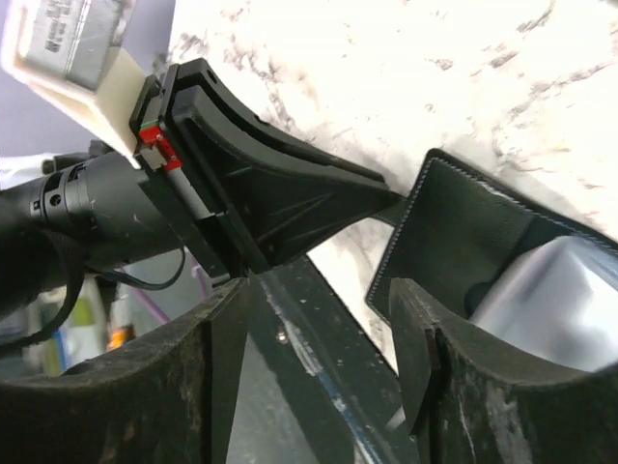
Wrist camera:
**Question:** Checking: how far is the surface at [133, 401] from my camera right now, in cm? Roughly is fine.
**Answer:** About 7 cm

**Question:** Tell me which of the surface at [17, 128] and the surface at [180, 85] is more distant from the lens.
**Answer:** The surface at [17, 128]

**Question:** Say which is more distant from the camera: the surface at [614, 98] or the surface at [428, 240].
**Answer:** The surface at [428, 240]

